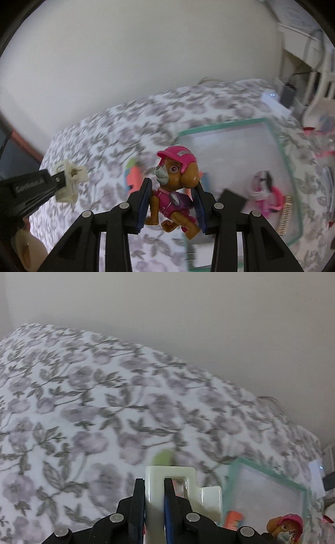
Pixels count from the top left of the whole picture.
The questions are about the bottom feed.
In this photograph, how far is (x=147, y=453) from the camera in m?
0.30

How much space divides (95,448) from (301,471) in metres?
0.51

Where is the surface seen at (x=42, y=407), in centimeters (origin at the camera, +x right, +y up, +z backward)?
(-26.0, 1.2, -30.8)

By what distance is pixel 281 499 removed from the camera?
11.61 inches

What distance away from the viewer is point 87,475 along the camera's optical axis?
0.25 meters

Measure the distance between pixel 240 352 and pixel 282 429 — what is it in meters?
0.24

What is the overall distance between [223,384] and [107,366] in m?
0.30

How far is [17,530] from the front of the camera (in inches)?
6.09

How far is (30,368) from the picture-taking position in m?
0.37

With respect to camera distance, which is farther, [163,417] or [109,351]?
[109,351]

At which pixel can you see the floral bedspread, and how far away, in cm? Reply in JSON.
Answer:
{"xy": [36, 427], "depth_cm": 27.6}

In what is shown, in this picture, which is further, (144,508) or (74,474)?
(74,474)

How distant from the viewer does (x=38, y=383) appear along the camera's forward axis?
1.128 feet

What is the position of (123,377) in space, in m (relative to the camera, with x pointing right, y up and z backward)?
(-0.100, 0.072, -0.403)

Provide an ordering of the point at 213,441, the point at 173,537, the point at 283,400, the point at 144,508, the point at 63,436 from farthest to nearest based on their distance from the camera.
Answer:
the point at 283,400, the point at 213,441, the point at 63,436, the point at 144,508, the point at 173,537

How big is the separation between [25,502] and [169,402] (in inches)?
13.50

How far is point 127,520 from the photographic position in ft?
0.23

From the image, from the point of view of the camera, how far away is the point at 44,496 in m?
0.21
